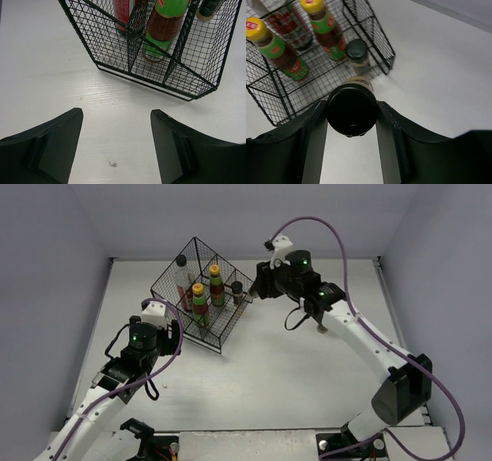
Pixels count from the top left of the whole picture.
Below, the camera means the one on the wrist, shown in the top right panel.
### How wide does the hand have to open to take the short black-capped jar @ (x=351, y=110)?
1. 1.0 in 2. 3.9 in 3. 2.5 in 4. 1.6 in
4

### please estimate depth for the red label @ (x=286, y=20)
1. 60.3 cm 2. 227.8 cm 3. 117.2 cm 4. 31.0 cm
4

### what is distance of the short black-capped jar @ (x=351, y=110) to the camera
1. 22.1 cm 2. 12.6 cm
2

